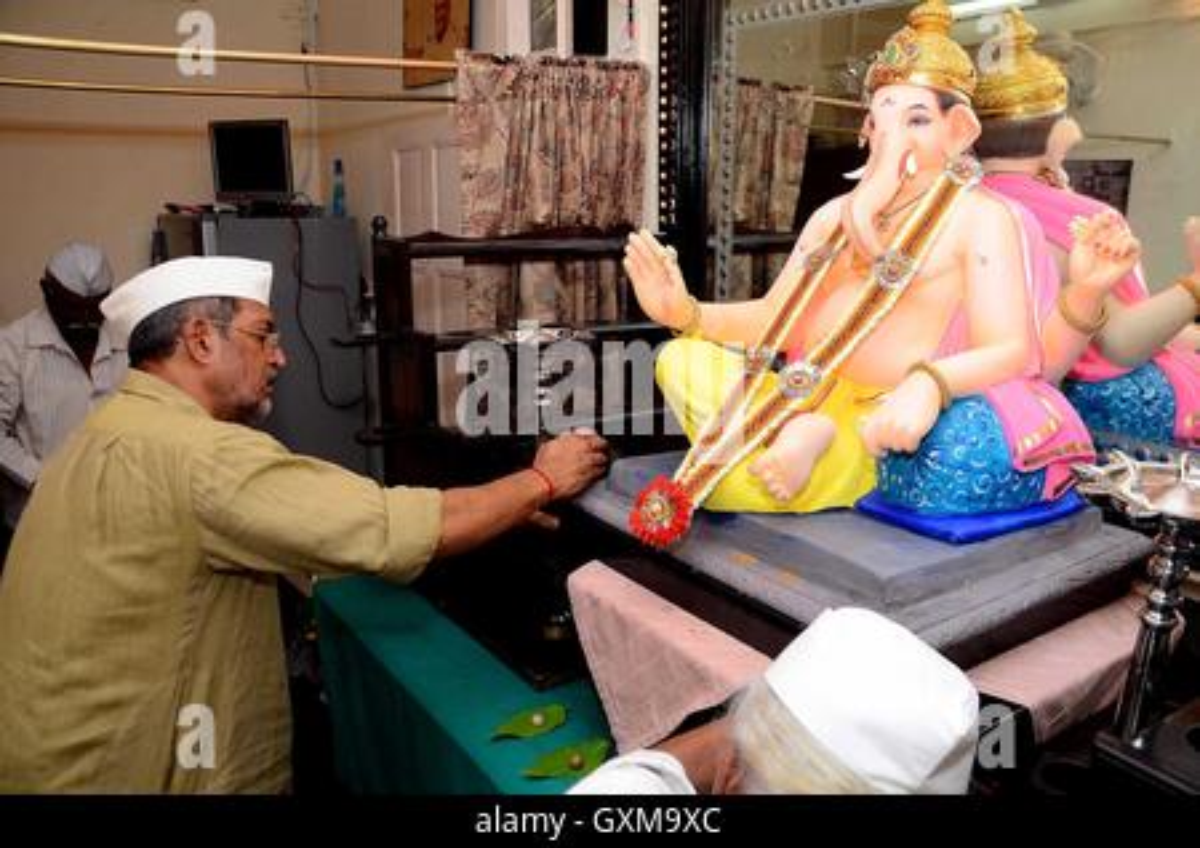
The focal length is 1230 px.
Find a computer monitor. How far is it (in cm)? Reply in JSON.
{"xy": [252, 161], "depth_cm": 479.4}
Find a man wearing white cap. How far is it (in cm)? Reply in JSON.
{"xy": [822, 721], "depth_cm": 131.9}
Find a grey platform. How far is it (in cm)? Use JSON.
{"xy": [884, 561], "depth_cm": 170.8}
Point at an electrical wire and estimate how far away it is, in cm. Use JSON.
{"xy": [300, 318], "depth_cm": 480.7}
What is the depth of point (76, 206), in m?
5.08
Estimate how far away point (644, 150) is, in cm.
321.9
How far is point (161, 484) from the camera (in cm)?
198.1
